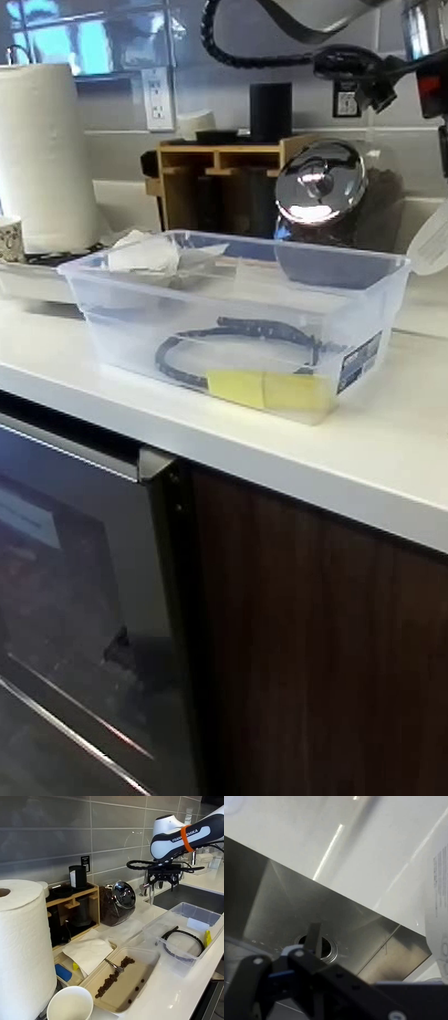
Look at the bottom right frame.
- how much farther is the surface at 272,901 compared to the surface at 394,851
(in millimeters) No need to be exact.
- 271 mm.
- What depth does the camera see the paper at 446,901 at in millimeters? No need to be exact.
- 155 mm.
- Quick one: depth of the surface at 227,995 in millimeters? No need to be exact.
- 87 mm.
